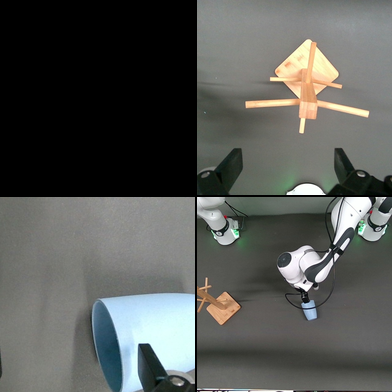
What is the distance that the fingertips are from the cup near (x=174, y=329)? [centimeters] 8.1
